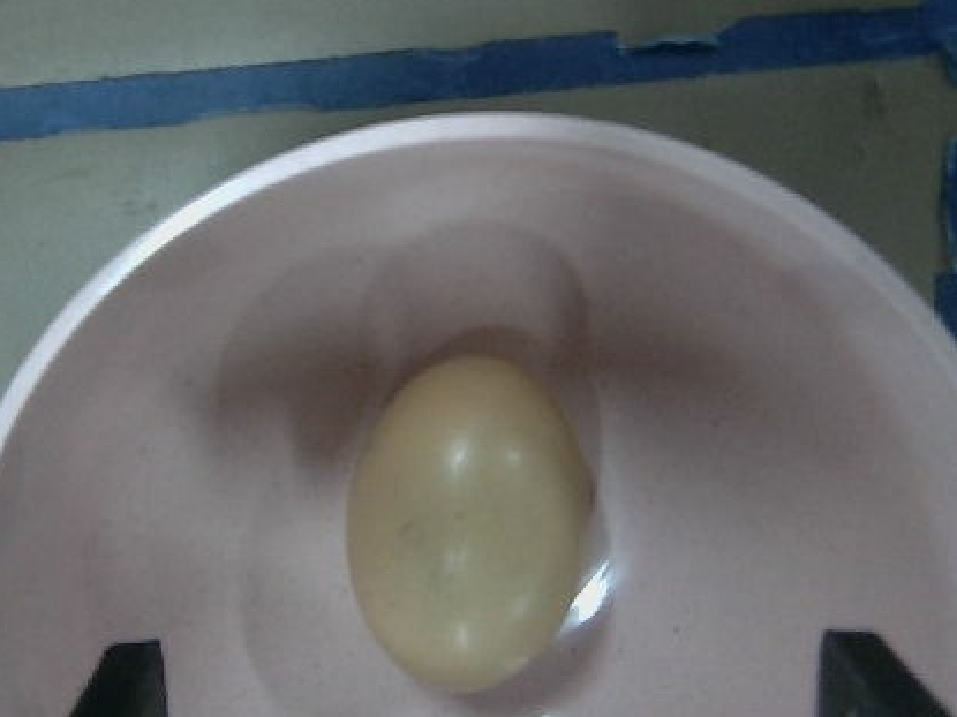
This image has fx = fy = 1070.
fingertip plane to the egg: 0.8 inches
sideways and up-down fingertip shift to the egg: 0.0 inches to the left / 0.8 inches up
